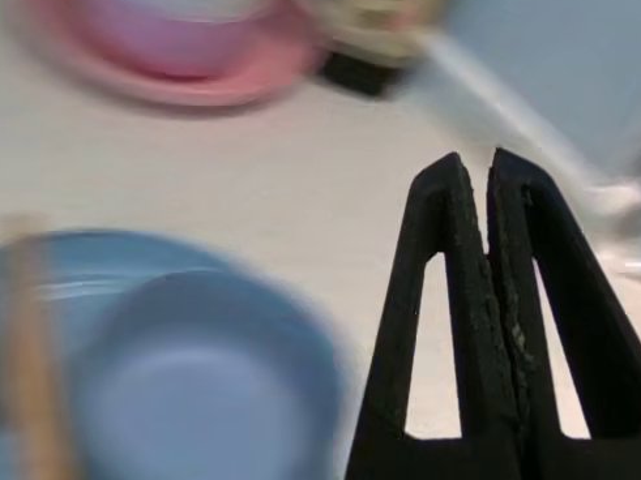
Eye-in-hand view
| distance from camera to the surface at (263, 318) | 38.8 centimeters |
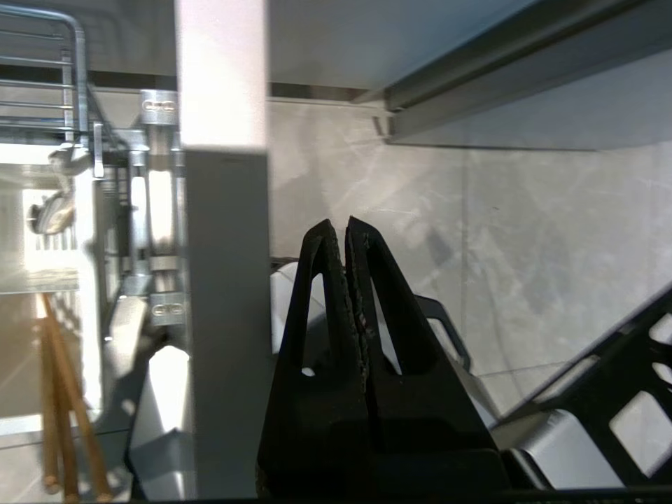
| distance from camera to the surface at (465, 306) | 103.9 centimeters |
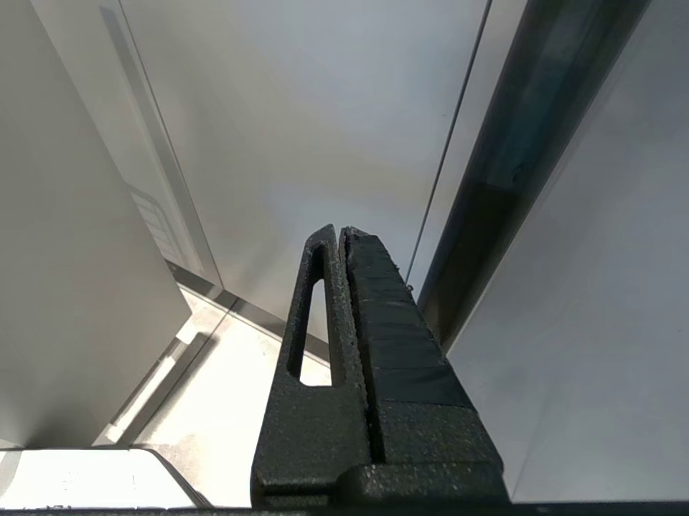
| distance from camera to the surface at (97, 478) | 53.2 centimeters |
